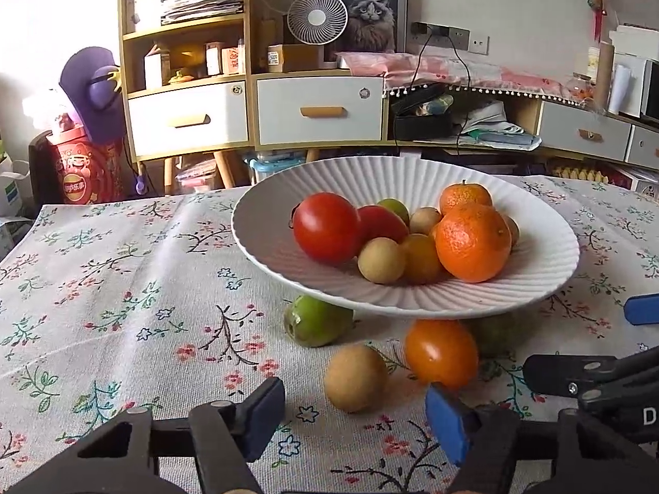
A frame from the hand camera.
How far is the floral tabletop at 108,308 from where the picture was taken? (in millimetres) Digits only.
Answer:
204
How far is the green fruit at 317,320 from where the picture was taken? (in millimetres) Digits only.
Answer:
179
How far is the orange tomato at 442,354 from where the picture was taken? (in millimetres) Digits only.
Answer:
157
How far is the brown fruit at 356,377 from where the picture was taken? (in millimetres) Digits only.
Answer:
150
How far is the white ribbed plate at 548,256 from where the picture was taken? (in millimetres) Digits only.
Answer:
200
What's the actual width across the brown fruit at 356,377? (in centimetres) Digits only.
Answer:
2.5
